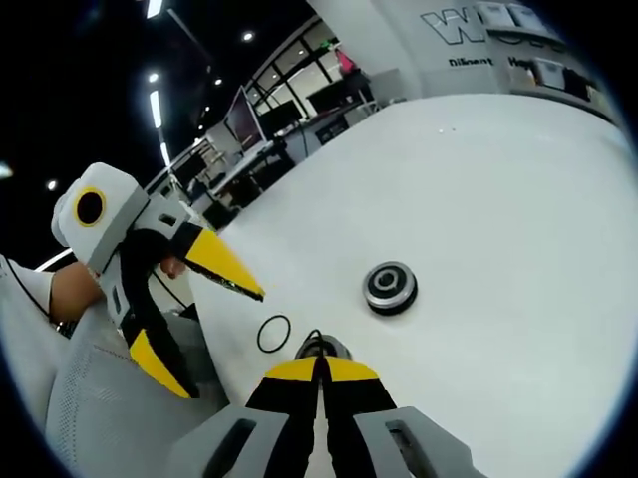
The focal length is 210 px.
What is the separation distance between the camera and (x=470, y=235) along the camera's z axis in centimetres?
16.0

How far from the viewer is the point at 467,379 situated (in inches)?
3.52

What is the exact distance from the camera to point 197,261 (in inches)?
3.90

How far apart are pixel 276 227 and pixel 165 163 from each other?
224.75 inches

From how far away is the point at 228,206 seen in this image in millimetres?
3762

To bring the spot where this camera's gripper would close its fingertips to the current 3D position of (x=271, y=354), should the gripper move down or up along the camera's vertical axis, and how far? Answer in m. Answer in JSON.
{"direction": "down", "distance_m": 0.034}

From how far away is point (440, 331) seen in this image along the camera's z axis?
123mm

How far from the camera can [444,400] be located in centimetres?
8.8

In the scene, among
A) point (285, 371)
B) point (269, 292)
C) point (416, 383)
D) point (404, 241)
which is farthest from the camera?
point (269, 292)

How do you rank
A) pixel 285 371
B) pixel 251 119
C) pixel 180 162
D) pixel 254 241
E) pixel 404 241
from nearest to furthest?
pixel 285 371 → pixel 404 241 → pixel 254 241 → pixel 251 119 → pixel 180 162

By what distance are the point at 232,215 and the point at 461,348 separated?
158.01 inches

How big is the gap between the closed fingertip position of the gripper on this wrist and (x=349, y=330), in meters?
0.04

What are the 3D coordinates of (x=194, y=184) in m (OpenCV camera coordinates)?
(-2.299, -1.260, 3.186)

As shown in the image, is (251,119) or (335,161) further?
(251,119)

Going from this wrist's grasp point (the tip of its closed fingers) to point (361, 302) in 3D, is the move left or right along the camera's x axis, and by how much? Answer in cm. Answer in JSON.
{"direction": "right", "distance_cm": 3.0}

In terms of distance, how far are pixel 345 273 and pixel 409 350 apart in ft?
0.34

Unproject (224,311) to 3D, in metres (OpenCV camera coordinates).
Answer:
(-0.139, 0.082, 0.273)

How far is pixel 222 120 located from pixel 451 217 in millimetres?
5739

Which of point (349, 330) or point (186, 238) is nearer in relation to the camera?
point (186, 238)

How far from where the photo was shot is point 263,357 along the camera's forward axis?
183 mm

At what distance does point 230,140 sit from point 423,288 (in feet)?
18.64

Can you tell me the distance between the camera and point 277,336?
194 millimetres

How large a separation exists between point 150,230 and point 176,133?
5.23 metres

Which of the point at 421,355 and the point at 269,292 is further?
the point at 269,292

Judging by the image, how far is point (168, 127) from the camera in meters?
2.88

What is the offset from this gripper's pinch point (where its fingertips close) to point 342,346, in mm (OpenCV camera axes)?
(11, 4, 13)

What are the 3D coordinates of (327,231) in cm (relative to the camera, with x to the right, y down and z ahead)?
(0.8, -3.0, 28.1)
